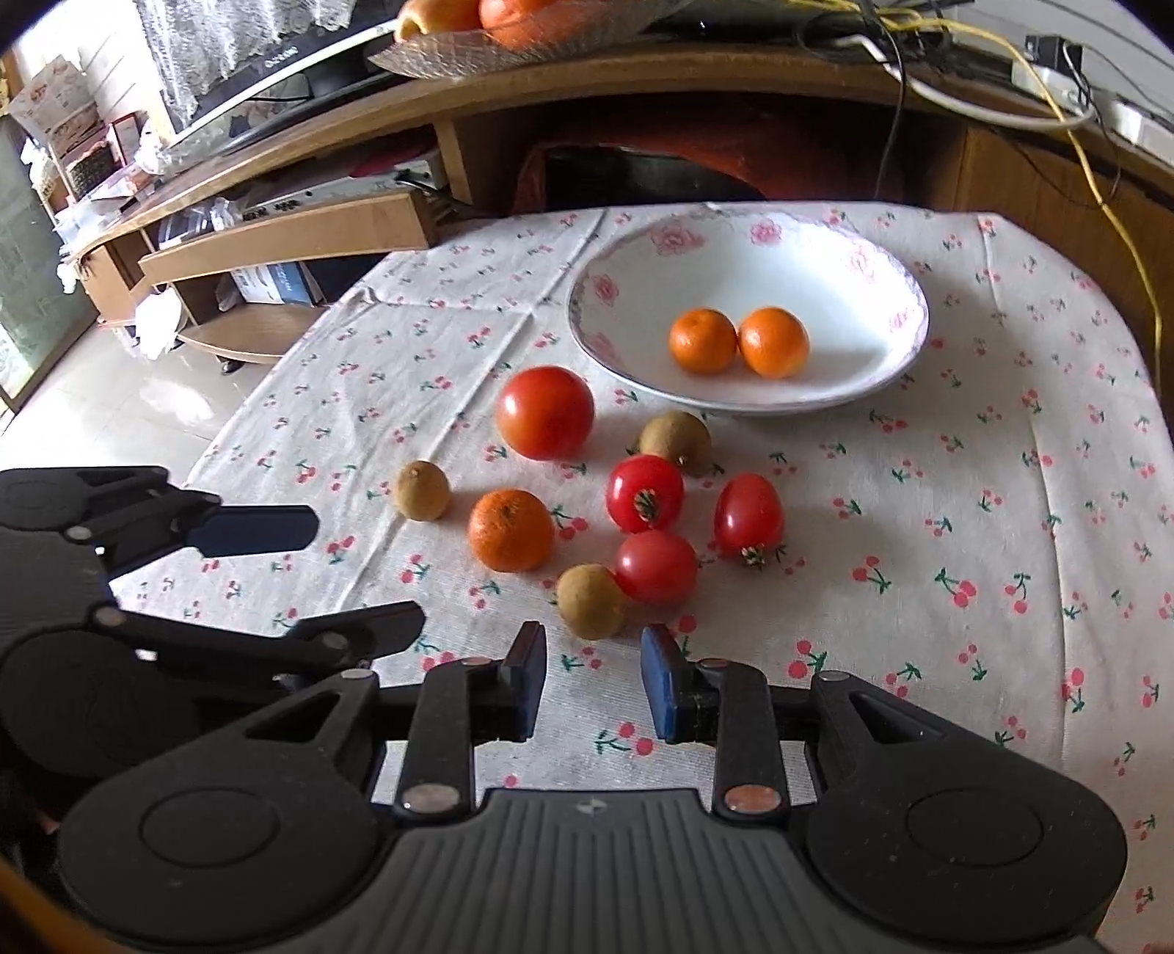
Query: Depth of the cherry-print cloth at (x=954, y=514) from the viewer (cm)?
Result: 19.1 cm
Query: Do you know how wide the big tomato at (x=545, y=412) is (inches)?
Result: 1.7 in
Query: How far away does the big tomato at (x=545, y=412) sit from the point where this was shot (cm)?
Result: 22.2 cm
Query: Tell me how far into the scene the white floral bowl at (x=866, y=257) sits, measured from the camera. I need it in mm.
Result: 258 mm
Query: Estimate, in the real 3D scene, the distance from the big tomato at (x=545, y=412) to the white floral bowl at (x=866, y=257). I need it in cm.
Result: 20.7 cm
